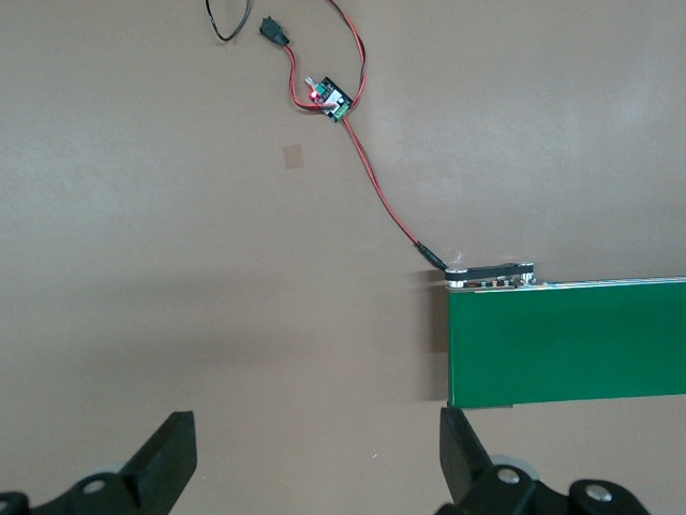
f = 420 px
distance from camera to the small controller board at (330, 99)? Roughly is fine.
53 centimeters
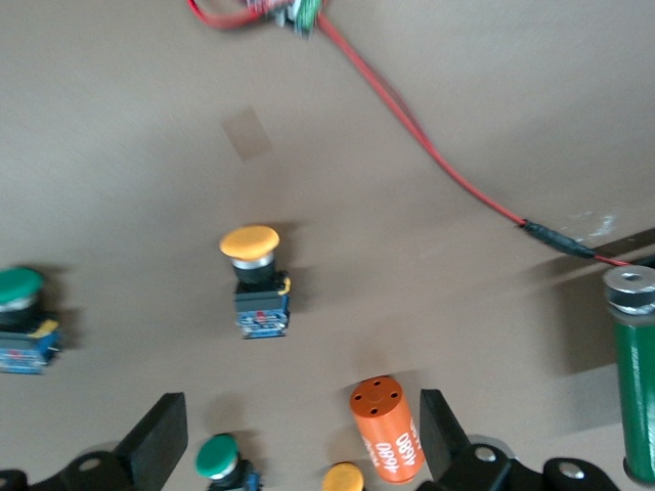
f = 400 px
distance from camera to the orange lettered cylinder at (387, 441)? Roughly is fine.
31 centimeters
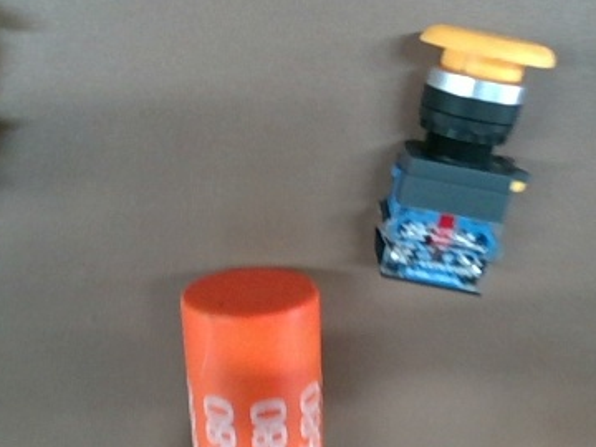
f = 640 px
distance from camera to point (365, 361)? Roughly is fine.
24 centimeters
